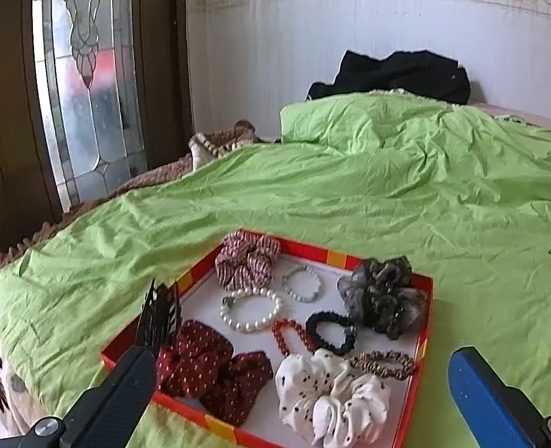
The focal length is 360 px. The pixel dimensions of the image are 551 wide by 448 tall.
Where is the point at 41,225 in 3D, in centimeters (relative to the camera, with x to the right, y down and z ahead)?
(-69.1, -0.9, 88.3)

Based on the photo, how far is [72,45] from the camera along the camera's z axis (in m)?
0.827

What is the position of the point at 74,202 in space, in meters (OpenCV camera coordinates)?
(-0.625, -0.077, 0.980)

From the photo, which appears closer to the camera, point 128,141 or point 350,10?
point 350,10

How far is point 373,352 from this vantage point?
1.018 ft

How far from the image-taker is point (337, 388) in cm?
25.4

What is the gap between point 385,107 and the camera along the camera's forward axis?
741 mm

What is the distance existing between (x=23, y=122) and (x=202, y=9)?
785 millimetres

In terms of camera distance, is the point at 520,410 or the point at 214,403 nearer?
the point at 520,410

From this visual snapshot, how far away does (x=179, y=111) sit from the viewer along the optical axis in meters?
1.262

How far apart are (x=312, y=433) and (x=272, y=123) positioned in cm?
112.2

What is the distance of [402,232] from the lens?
534 millimetres

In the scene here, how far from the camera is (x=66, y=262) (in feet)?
1.496

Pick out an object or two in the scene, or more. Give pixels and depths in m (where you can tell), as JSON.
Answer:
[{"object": "red bead bracelet", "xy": [285, 333]}, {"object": "black hair tie", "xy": [333, 333]}, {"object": "red checked scrunchie", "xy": [245, 255], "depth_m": 0.425}, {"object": "pearl bracelet", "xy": [251, 313]}, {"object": "grey-brown gauzy scrunchie", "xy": [381, 295], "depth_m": 0.337}, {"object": "pale bead bracelet", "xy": [300, 282]}]

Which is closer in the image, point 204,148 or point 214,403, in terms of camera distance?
point 214,403

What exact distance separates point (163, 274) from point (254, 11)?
1.036 meters

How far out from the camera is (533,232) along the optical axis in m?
0.516

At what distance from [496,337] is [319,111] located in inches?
25.18
